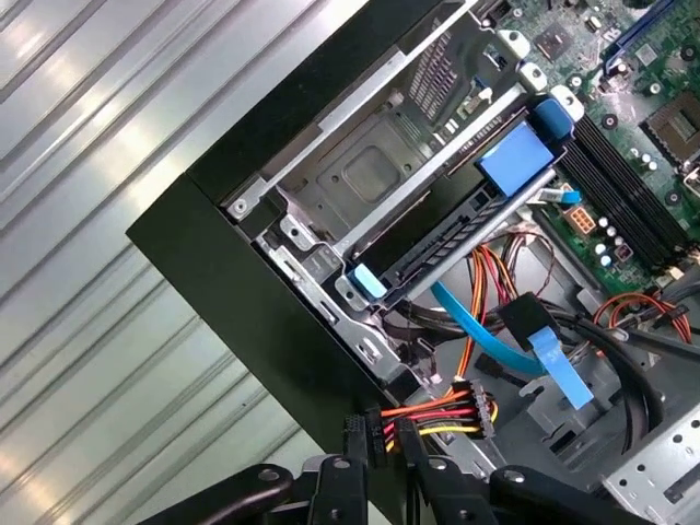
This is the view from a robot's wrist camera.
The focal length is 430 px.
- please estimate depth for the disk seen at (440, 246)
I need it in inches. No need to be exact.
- Approximately 8 in
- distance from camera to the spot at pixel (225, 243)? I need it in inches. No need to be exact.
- Approximately 7 in
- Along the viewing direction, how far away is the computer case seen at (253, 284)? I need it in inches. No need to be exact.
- Approximately 7 in
